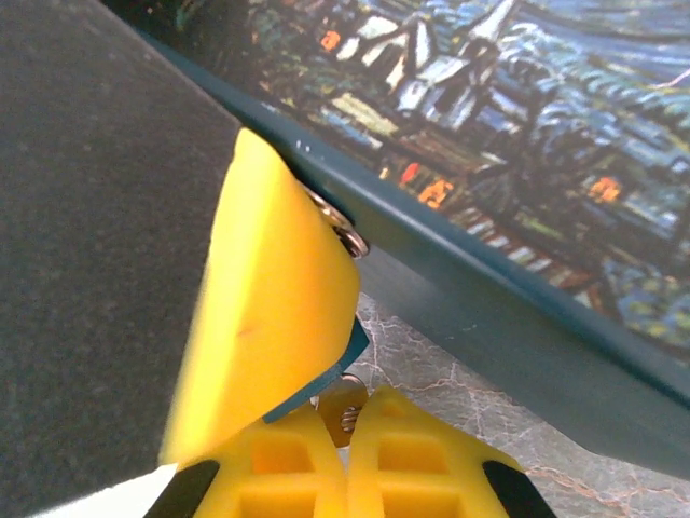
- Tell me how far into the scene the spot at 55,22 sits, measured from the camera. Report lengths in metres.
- The depth is 0.035 metres.
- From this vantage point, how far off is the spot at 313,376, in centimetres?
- It's about 6.4 centimetres away.
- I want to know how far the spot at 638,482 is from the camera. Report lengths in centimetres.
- I'd estimate 11.4 centimetres.
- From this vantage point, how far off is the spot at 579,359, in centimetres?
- Roughly 4.9 centimetres.
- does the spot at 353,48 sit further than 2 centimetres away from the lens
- Yes.
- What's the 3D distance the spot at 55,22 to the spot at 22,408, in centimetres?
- They're about 3.2 centimetres apart.
